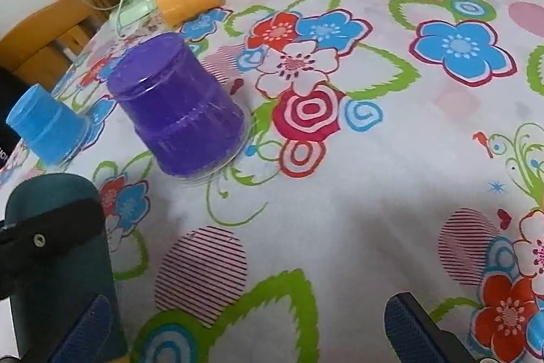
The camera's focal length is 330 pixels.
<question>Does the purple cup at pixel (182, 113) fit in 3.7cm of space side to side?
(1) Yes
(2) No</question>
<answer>2</answer>
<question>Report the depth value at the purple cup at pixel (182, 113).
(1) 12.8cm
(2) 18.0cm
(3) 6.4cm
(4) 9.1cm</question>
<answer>2</answer>
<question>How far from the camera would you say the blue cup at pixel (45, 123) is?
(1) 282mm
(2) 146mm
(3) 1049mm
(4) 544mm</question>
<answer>1</answer>
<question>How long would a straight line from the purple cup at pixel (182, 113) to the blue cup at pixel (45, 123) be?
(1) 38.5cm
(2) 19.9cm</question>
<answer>2</answer>
